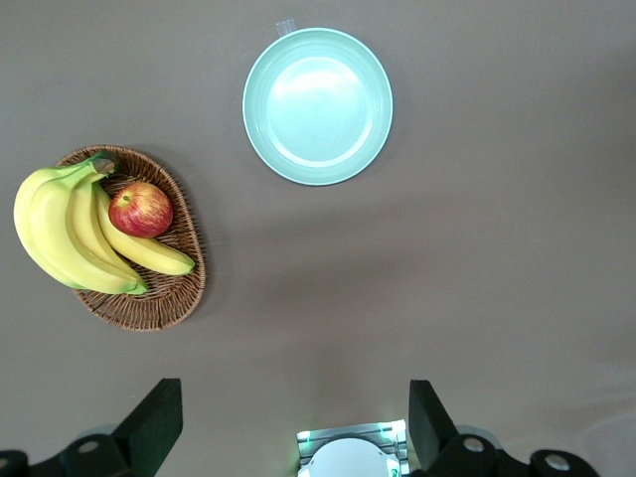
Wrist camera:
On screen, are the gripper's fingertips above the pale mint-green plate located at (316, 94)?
No.
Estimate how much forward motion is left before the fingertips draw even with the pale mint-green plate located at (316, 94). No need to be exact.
37 cm.
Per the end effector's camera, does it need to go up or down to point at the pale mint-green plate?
Up.
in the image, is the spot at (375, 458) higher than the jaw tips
No.
